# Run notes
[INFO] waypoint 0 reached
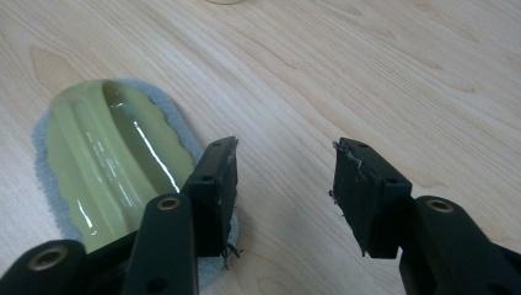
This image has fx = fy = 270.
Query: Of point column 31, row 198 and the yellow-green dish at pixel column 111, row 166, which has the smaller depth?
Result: The yellow-green dish at pixel column 111, row 166
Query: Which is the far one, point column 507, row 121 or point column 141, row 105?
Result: Point column 507, row 121
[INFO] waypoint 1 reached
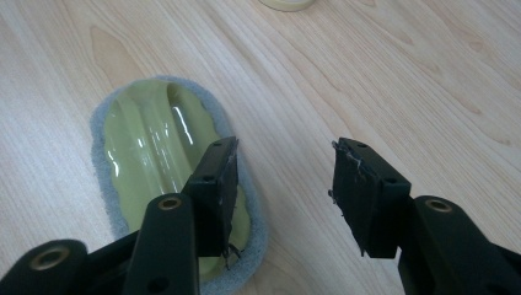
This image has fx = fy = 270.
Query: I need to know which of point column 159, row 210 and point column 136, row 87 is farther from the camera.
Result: Point column 136, row 87
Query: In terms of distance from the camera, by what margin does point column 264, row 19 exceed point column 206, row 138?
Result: 7 cm
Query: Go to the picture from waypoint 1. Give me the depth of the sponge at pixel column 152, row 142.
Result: 13 cm
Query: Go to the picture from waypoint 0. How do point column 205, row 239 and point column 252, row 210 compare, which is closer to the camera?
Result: Point column 205, row 239
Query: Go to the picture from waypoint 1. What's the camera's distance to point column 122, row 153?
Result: 14 cm
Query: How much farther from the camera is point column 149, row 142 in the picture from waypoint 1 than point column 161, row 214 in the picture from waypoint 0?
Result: 7 cm
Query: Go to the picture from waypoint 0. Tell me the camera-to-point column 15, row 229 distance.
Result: 15 cm
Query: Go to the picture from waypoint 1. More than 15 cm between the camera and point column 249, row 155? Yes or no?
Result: Yes
